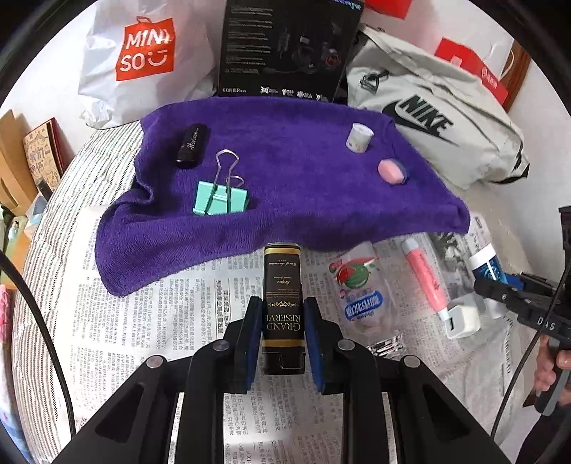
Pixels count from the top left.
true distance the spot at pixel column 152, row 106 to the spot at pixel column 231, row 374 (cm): 35.1
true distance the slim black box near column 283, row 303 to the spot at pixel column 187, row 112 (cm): 25.6
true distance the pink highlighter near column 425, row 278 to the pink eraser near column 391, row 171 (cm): 13.2
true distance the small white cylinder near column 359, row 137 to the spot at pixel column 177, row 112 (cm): 23.2
